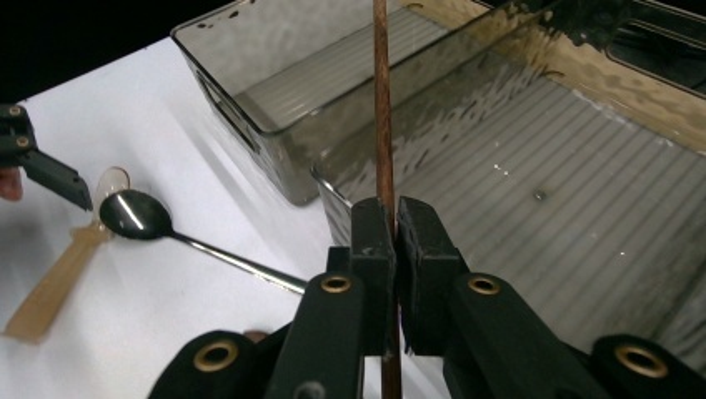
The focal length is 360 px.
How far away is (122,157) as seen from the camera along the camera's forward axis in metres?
0.311

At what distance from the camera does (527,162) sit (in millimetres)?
268

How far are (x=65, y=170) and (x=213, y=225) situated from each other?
9.3cm

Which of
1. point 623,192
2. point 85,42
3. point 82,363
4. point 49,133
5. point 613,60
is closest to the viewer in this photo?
point 82,363

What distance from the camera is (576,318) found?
202 mm

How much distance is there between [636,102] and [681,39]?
0.158 ft

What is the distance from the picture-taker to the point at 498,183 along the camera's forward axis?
0.850 ft

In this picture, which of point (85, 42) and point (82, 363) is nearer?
point (82, 363)

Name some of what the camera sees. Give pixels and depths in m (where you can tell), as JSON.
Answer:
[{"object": "thin brown wooden chopstick", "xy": [383, 100]}, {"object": "pale beige plastic spoon", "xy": [64, 266], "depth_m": 0.240}]

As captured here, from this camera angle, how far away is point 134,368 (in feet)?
0.694

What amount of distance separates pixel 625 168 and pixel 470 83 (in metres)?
0.128

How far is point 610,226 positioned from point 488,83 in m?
0.126

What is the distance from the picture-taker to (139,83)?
36.9cm

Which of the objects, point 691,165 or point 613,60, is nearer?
point 691,165

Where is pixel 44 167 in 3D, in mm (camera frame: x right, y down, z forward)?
(-180, -19, 209)

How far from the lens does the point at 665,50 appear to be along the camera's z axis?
253 millimetres

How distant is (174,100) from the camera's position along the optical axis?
34.9 cm

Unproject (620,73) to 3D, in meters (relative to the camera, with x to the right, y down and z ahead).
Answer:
(0.209, -0.098, 0.280)
